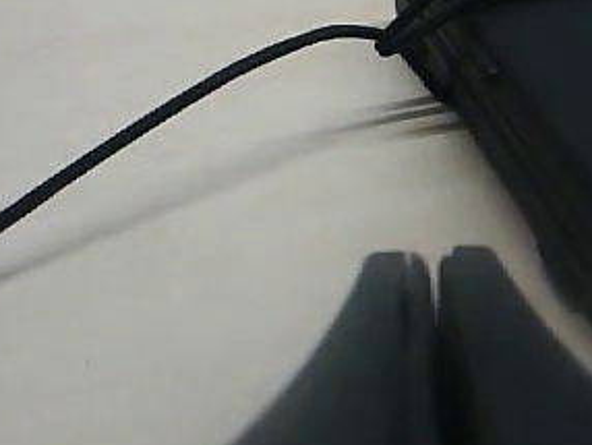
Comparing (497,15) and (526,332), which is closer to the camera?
(526,332)

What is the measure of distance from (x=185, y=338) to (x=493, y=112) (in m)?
0.155

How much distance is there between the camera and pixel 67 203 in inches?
18.15

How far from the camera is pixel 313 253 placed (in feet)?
1.396

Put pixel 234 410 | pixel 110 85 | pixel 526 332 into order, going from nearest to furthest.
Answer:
pixel 526 332 < pixel 234 410 < pixel 110 85

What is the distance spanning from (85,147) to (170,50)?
95 millimetres

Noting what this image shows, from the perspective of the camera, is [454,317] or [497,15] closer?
[454,317]

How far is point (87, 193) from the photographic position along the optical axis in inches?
18.31

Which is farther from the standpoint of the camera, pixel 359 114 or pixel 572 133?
pixel 359 114

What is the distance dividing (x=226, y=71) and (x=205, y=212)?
0.208ft

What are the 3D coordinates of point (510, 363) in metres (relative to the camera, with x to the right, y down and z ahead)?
(0.018, 0.012, 0.087)

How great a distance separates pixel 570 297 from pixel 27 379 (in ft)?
0.659

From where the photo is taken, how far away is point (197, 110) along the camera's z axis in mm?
512

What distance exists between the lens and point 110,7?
1.982 ft

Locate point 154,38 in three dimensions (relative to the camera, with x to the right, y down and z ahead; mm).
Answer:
(-78, -102, 572)

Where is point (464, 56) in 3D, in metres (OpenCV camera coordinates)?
(0.075, -0.074, 0.446)

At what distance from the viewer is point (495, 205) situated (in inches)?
17.37

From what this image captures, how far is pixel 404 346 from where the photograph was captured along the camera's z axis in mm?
93

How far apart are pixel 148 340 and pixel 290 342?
5.3cm

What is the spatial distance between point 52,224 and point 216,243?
0.071 metres

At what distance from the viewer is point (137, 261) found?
42.9 cm

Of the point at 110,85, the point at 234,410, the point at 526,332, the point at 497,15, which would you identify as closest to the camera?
the point at 526,332

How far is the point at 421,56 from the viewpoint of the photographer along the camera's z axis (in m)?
0.508
